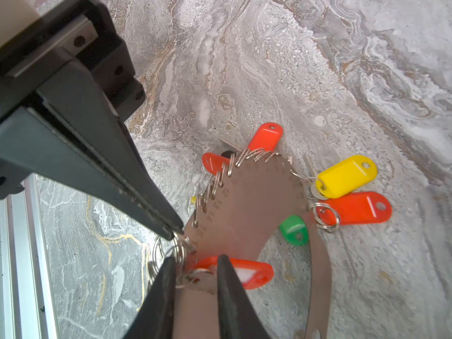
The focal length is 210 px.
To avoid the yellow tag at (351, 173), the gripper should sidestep left.
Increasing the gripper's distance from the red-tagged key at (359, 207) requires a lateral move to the left.
